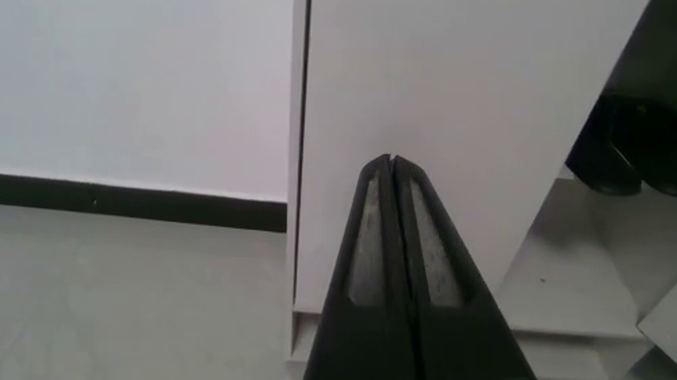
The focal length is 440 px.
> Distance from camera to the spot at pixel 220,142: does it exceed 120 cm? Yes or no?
No
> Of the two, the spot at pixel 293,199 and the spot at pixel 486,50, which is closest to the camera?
The spot at pixel 486,50
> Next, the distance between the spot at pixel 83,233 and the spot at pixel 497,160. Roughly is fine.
Roughly 66 cm
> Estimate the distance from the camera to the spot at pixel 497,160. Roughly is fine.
Roughly 36 cm
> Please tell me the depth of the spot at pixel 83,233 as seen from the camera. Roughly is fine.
Roughly 73 cm
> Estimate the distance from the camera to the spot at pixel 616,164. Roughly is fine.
Roughly 46 cm
